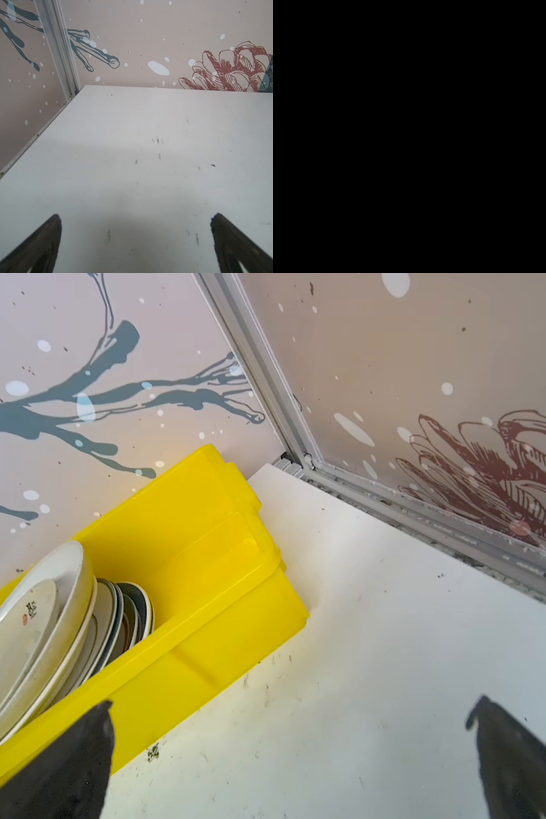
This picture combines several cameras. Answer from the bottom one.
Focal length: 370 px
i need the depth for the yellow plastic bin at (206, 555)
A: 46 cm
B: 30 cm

A

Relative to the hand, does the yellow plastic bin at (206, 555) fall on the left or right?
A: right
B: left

B

